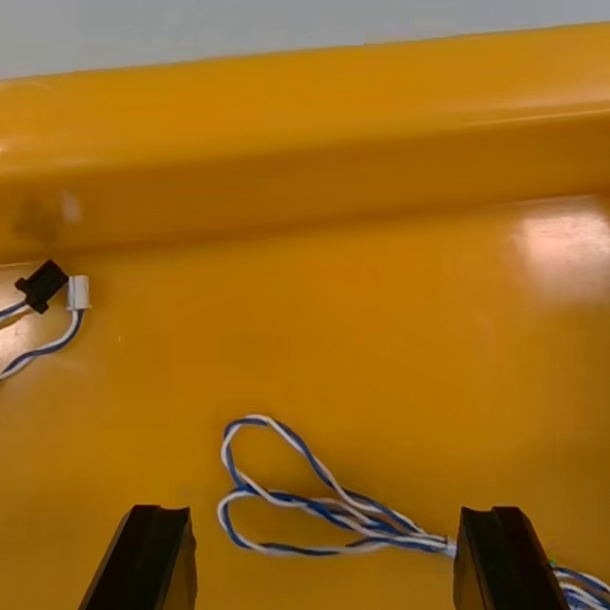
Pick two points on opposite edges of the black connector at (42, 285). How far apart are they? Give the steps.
Real span ≈ 1.1 cm
Edge pixels: (25, 303), (60, 268)
Span in pixels = √((60 - 25)² + (303 - 268)²) = 49 px
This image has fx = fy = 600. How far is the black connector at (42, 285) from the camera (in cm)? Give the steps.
Depth = focal length × real span / span in pixels = 600 × 1.1 / 49 = 13.5 cm
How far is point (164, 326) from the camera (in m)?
0.147
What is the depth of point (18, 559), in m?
0.139
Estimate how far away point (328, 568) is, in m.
0.143
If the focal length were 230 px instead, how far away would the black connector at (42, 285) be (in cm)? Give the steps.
Depth = focal length × real span / span in pixels = 230 × 1.1 / 49 = 5.2 cm
